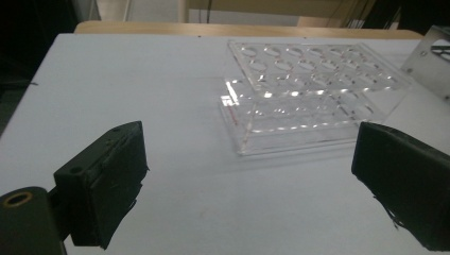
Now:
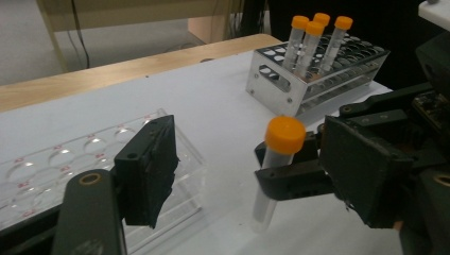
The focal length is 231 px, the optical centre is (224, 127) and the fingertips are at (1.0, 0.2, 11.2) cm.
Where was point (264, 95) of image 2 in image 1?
[428, 73]
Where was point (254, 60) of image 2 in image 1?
[427, 35]
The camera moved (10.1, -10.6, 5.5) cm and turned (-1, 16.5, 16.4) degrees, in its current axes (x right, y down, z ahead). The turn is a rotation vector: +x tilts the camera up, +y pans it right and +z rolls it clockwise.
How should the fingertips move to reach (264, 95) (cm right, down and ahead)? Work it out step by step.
Match in image 1: (428, 73)
Lens distortion: small
With the camera's turn undone = (428, 73) rotated by (1, -16.5, -16.4) degrees = (314, 40)
Shift in y = 40 - 95 = -55 px
Pixels from centre = 40 - 127 = -87 px
Depth = (focal length * move down - pixels from centre * move ahead) / shift = (231 * (-10.6) - (-87) * 5.5) / (-55) = (-2448.6 - (-478.5)) / (-55) = -1970.1 / (-55) = 35.8 cm
Right of the camera = (x - centre x) * depth / focal length = (264 - 224) * 35.8 / 231 = 6.2 cm
Down from the camera = (y - centre y) * depth / focal length = (95 - 127) * 35.8 / 231 = -5.0 cm
Offset = (right, down, depth) - fingertips = (6.2, -5.0, 35.8) - (1.0, 0.2, 11.2) = (5.2, -5.2, 24.6) cm
Between the fingers? no
